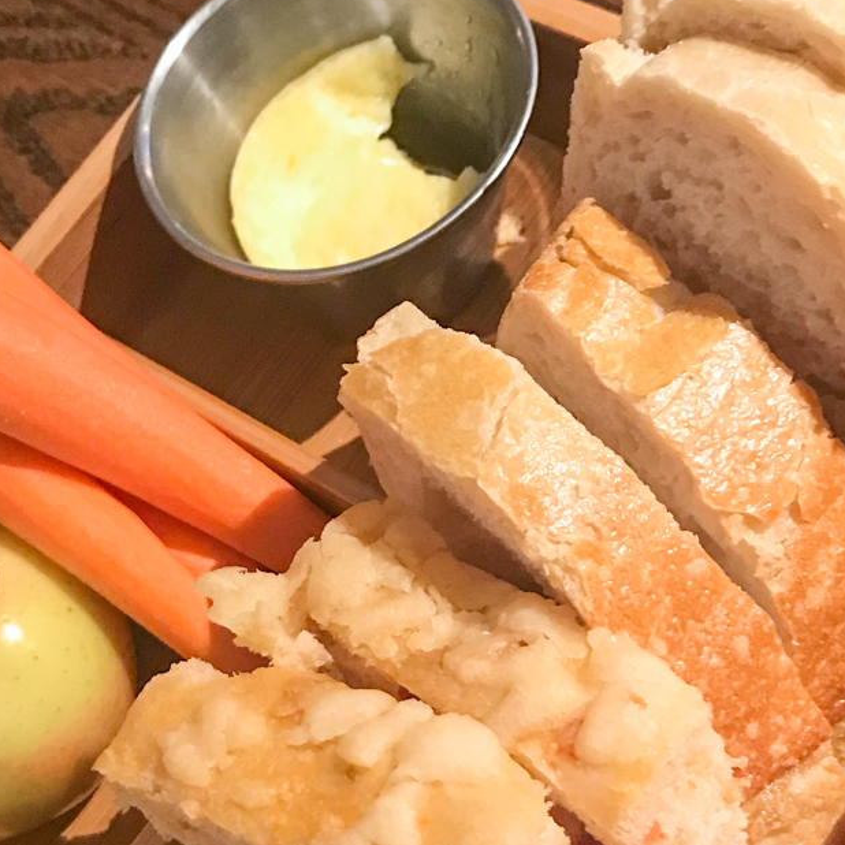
**Determine the distance from the small metal bowl seen at x=427, y=110 to the slice of crusty bread seen at x=837, y=305.**
4.9 in

